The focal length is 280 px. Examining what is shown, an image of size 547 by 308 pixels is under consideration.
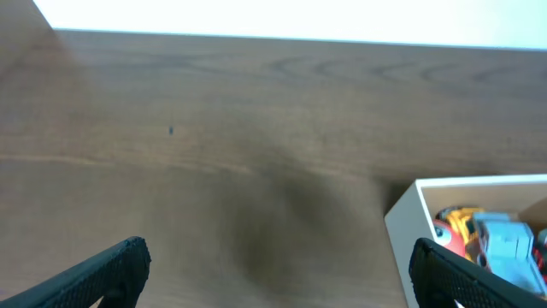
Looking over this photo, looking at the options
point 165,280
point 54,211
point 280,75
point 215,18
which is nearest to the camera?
point 165,280

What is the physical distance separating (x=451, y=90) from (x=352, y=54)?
0.198 meters

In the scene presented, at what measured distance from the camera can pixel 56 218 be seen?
362mm

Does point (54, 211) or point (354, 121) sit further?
point (354, 121)

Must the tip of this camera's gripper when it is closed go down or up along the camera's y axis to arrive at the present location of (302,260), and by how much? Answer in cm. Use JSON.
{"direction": "down", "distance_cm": 9.5}

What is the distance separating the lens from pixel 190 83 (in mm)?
514

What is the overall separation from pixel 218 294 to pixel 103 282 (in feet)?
0.886

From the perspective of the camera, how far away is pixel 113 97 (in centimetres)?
49.3

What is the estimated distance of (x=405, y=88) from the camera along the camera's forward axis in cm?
51.1

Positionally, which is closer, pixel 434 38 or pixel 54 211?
pixel 54 211

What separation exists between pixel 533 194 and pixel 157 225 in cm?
45.1

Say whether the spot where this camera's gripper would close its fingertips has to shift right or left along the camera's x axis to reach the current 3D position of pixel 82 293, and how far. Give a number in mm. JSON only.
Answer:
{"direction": "left", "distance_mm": 46}

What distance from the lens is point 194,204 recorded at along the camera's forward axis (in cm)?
37.7

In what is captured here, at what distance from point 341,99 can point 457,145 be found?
0.199m

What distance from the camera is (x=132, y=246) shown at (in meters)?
0.089

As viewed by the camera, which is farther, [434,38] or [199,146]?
[434,38]

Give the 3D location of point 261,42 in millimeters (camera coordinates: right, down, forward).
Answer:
(-29, -237, 587)

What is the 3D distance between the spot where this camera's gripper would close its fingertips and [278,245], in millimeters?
264

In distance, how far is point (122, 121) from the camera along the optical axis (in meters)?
0.460

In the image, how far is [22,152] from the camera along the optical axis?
421mm

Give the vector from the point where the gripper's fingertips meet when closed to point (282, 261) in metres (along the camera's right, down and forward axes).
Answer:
(0.009, 0.096, 0.241)

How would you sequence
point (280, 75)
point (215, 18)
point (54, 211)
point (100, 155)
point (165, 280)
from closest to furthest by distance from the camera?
1. point (165, 280)
2. point (54, 211)
3. point (100, 155)
4. point (280, 75)
5. point (215, 18)

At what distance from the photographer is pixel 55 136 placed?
0.440 meters

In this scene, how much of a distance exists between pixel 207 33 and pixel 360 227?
504 millimetres

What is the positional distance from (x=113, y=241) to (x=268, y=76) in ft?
1.205

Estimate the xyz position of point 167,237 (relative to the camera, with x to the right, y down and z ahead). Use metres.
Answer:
(-0.137, 0.105, 0.351)

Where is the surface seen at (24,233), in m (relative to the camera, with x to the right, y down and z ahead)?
(-0.320, 0.100, 0.350)
